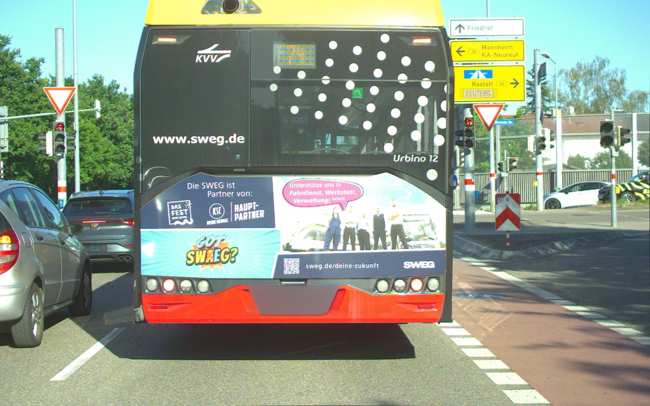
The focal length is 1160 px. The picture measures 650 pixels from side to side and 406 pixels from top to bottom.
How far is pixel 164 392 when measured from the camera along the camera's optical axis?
28.6 feet

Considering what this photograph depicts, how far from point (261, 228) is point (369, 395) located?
1582mm

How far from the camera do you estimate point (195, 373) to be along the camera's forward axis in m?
9.40

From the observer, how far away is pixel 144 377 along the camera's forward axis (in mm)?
9166

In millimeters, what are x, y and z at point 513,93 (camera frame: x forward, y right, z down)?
(30656, 5035, -2757)

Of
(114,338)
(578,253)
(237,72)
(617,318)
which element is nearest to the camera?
(237,72)

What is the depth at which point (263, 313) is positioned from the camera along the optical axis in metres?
9.08

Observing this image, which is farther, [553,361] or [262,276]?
[553,361]

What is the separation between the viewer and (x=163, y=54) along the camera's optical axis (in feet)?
29.7

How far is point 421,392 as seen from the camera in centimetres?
857

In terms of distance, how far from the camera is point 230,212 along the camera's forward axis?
905 centimetres

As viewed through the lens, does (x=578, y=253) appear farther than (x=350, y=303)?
Yes

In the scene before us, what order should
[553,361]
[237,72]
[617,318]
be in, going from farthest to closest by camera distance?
[617,318] > [553,361] > [237,72]

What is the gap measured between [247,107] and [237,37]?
0.55 metres

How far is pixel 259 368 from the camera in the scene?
9.50 metres

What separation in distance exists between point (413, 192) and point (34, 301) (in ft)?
12.3

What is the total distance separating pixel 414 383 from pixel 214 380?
1.55m

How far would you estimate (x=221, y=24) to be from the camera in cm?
908

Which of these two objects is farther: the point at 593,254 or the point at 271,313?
the point at 593,254

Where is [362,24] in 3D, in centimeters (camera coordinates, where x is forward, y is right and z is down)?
(903, 31, -135)

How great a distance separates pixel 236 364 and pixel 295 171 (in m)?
1.82

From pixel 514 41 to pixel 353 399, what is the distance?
23.5 metres

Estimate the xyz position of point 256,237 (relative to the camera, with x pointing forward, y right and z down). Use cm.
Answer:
(903, -52, 30)
